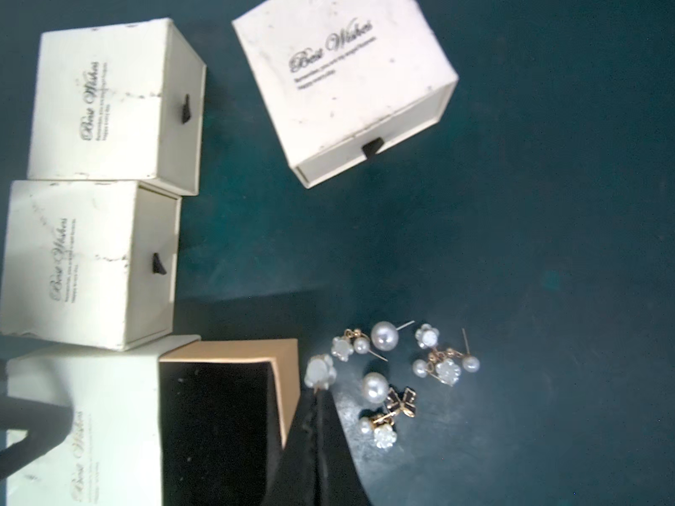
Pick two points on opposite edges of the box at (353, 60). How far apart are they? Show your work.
Actual size: about 7.8 cm
Opposite edges: (266, 105), (426, 23)
Size in pixels = sqrt((426 - 266)^2 + (105 - 23)^2) = 180 px
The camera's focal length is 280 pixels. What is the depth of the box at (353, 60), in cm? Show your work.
Distance = focal length * actual size / size in pixels = 280 * 7.8 / 180 = 12.1 cm
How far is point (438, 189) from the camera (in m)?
0.16
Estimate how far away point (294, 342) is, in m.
0.16
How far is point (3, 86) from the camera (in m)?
0.21
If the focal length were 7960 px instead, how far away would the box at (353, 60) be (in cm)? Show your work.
Distance = focal length * actual size / size in pixels = 7960 * 7.8 / 180 = 344.9 cm
